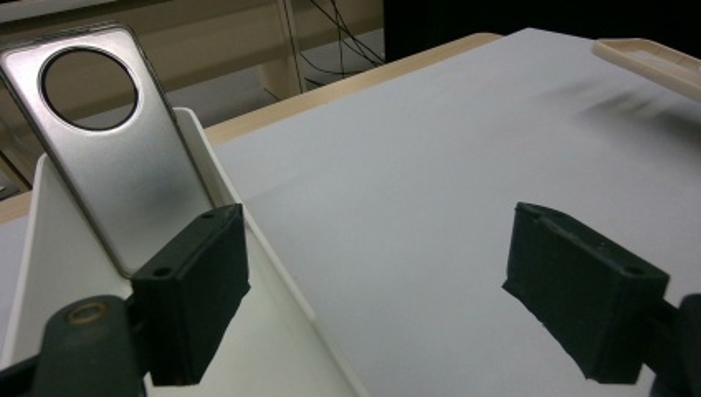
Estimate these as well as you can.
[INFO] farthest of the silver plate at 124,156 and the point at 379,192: the point at 379,192
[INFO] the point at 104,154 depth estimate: 24.1 cm
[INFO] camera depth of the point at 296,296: 12.3 cm
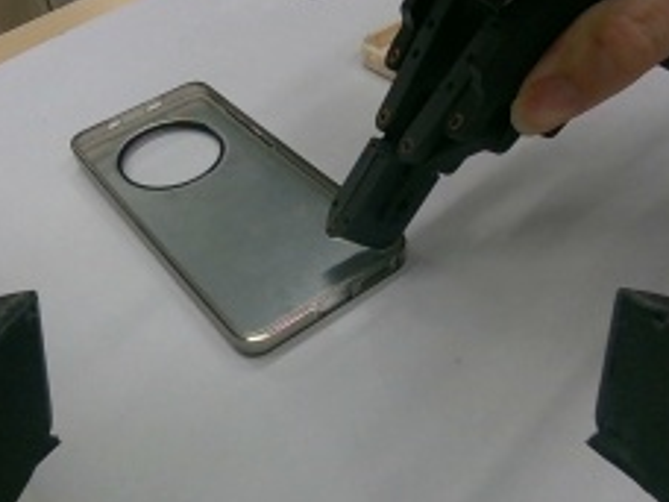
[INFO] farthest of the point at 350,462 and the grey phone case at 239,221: the grey phone case at 239,221
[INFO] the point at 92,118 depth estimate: 34.6 cm
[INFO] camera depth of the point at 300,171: 29.9 cm
